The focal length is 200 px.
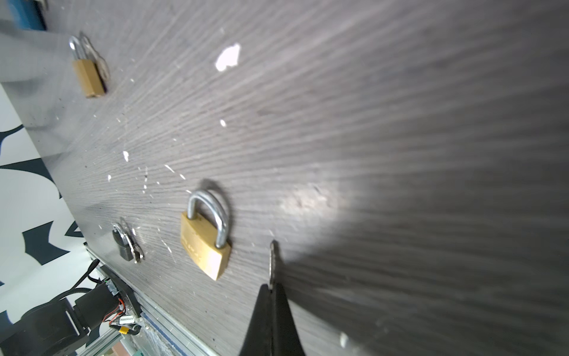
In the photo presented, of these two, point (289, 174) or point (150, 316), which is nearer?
point (289, 174)

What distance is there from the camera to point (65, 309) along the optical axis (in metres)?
0.343

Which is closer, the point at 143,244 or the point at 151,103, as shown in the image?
the point at 151,103

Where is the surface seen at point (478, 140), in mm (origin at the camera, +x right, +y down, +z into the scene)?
(43, -8, 41)

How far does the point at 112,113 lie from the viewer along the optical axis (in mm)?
147

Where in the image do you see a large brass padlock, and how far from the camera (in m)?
(204, 246), 0.112 m

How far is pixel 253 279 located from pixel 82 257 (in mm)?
790

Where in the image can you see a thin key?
(272,262)

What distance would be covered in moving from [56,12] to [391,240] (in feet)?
0.807

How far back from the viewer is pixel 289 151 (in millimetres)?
69

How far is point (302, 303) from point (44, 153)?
632mm

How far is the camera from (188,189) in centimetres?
11.9

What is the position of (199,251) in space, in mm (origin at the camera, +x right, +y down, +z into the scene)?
(-43, 39, 117)

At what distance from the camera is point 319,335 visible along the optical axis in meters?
0.093

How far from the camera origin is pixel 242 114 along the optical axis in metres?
0.075

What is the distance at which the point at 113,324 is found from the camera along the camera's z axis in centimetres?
39.3

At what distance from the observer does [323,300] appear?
0.083 metres

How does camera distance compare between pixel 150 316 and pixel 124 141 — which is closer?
pixel 124 141

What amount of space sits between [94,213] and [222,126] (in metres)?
0.379
